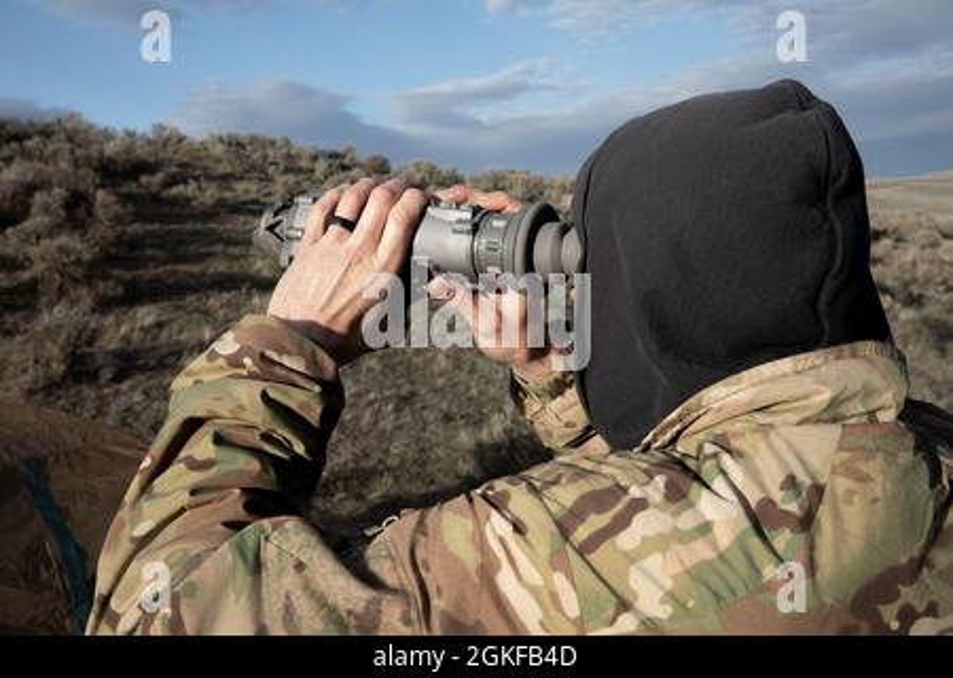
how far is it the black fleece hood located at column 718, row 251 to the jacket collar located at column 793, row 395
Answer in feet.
I'd say 0.5 ft.

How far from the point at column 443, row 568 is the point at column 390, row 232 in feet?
My estimate is 1.4 ft.

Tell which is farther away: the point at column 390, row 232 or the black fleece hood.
the point at column 390, row 232

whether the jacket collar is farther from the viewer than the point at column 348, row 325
no

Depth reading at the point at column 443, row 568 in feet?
3.8 ft.

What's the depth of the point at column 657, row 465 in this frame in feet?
Maybe 3.9 ft.

